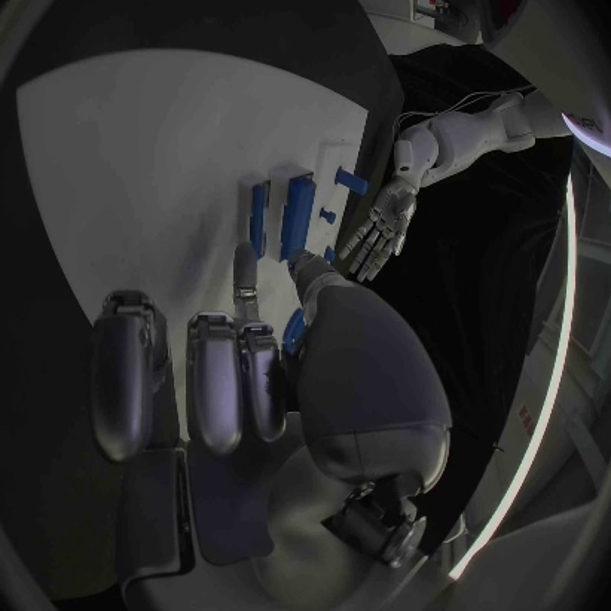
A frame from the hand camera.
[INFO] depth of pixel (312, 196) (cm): 16.3
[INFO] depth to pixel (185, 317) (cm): 13.1
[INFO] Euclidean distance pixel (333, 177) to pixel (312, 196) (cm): 11.2
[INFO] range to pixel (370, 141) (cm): 36.2
